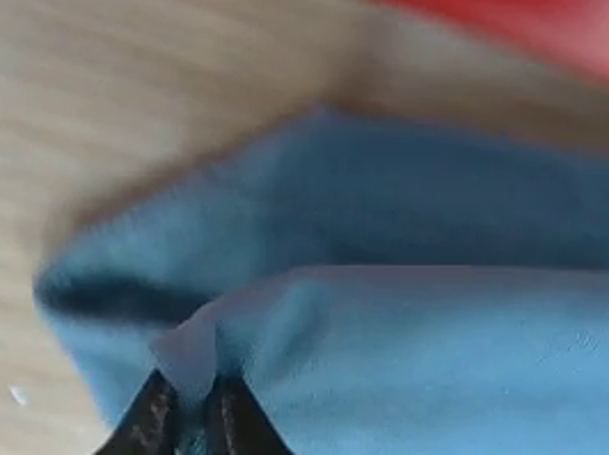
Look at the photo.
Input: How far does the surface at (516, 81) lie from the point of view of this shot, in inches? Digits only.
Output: 6.9
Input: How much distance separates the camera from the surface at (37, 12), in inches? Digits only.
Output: 6.5
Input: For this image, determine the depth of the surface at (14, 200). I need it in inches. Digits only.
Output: 7.2
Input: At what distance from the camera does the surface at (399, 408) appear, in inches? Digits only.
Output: 7.6
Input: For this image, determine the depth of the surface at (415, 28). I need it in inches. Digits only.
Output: 6.7
